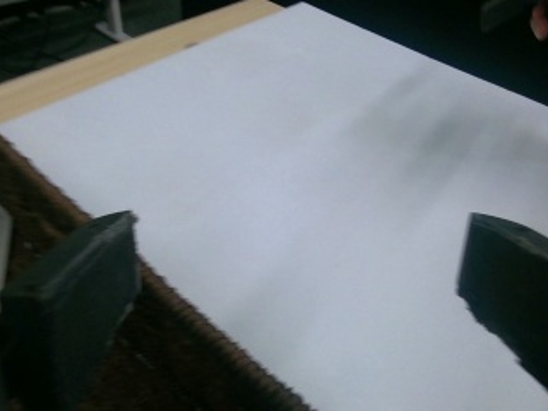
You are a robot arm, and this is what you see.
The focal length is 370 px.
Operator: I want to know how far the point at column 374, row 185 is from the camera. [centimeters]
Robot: Approximately 38.1 cm
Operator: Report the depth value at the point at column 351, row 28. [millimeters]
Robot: Approximately 631 mm
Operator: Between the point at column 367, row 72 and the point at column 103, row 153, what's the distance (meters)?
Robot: Approximately 0.379 m
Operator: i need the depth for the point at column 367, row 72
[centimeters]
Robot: Approximately 53.9 cm
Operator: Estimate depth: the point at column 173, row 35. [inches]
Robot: Approximately 22.4 in
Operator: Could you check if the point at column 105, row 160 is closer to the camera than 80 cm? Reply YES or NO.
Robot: YES
